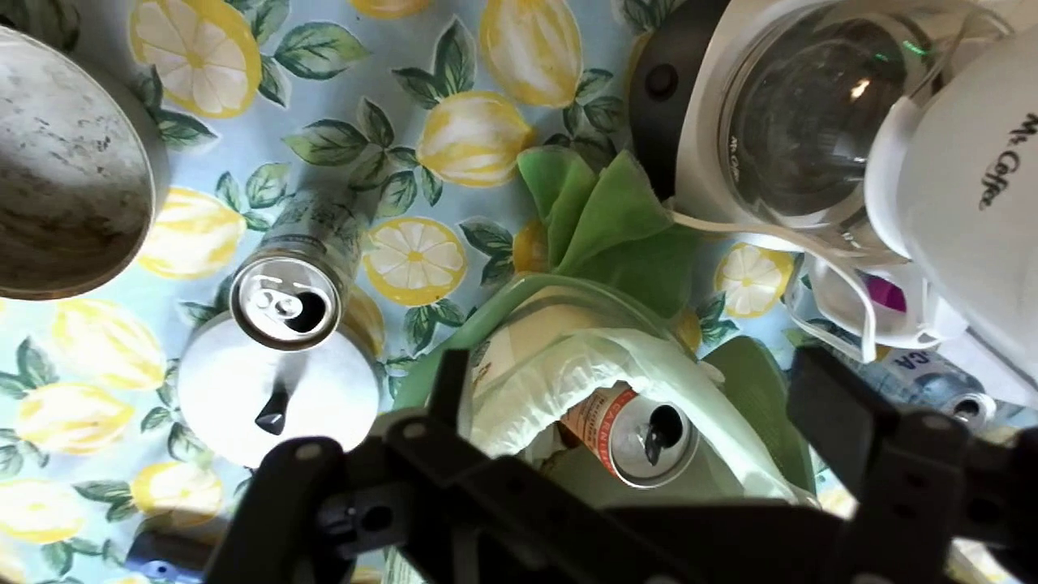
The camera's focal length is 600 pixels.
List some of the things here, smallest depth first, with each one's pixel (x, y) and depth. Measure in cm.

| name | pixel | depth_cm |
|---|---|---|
| white plastic bag | [512, 410] | 28.8 |
| soda can | [290, 294] | 30.3 |
| soda can | [643, 442] | 31.0 |
| round metal pan | [84, 170] | 40.0 |
| white coffee maker | [783, 124] | 40.5 |
| green cloth | [610, 228] | 42.5 |
| metal pot lid | [243, 397] | 46.5 |

